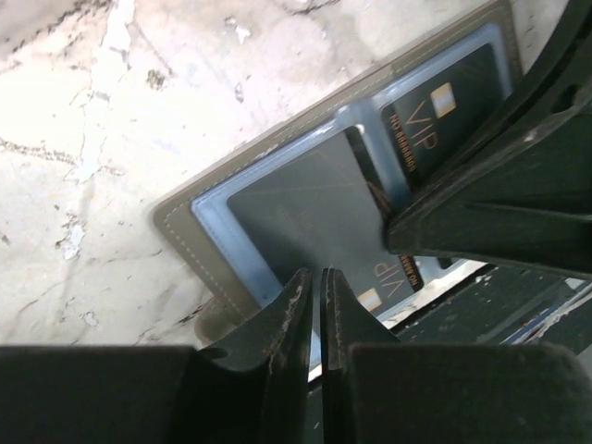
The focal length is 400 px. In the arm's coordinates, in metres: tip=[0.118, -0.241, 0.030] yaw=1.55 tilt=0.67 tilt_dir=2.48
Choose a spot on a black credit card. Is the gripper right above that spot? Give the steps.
Black credit card: at (432, 119)
Where the gripper would land: (307, 263)
Offset right in the image ≈ 0.051 m
Offset up in the image ≈ 0.054 m
Image right, in the arm's axes = (cos(yaw), sin(yaw)) = (cos(1.55), sin(1.55)) = (0.021, 1.000)
Image up, in the arm's axes = (-sin(yaw), cos(yaw)) = (-1.000, 0.021)
Move = offset right · image right + offset up · image up = 0.051 · (0.021, 1.000) + 0.054 · (-1.000, 0.021) = (-0.053, 0.052) m
Target = tip + move = (0.118, -0.241) + (-0.053, 0.052) = (0.065, -0.189) m
Length of the move = √((-0.053)² + 0.052²) = 0.074 m
Lined up (within 0.02 m)? 0.074 ≥ 0.02, so no
